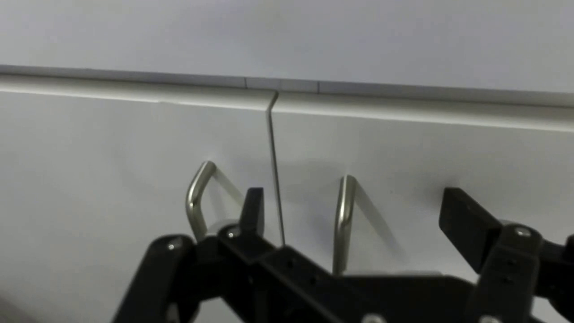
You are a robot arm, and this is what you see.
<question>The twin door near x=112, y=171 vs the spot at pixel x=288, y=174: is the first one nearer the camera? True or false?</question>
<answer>false</answer>
